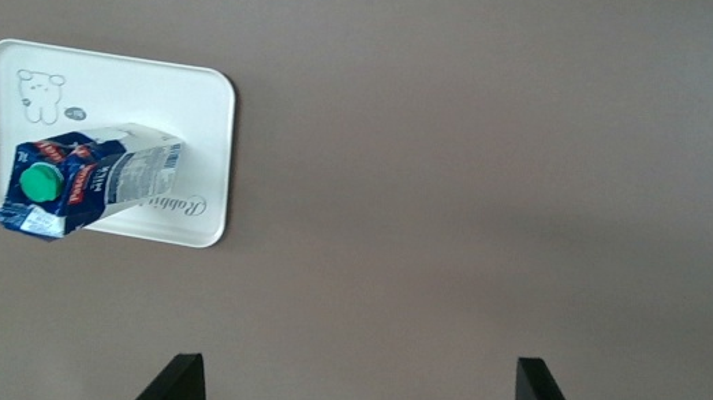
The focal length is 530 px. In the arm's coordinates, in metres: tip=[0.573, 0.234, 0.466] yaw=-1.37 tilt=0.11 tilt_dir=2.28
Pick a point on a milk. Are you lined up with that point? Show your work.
Milk: pixel (90, 176)
Going straight down, the gripper lands at: (425, 162)
Gap right in the image ≈ -0.306 m
Gap up in the image ≈ 0.008 m, after correcting for the viewing angle (in raw pixels, the point is below the landing spot)
Image right, in the arm's axes = (cos(yaw), sin(yaw)) = (cos(-1.37), sin(-1.37)) = (0.199, -0.980)
Image up, in the arm's axes = (-sin(yaw), cos(yaw)) = (0.980, 0.199)
Move = gap right * image right + gap up * image up = -0.306 * (0.199, -0.980) + 0.008 * (0.980, 0.199) = (-0.053, 0.301) m
Goal = tip + move = (0.573, 0.234) + (-0.053, 0.301) = (0.520, 0.535) m
Length of the move = sqrt((-0.053)^2 + 0.301^2) = 0.306 m
Lined up (within 0.02 m)? 0.306 >= 0.02, so no
